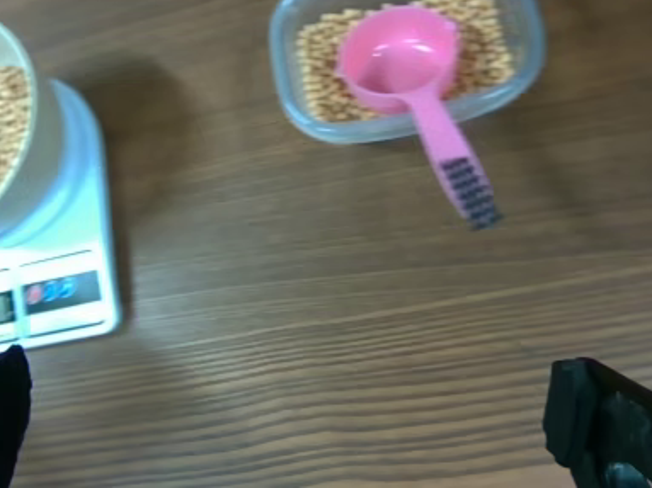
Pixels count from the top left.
Sharing only one half of the picture, right or left, which half would mostly show the white scale @ x=21, y=284? Answer: Left.
Which half of the picture would contain the part of the white scale @ x=21, y=284, left or right, after a flip that keeps the left and right edges where they are? Answer: Left.
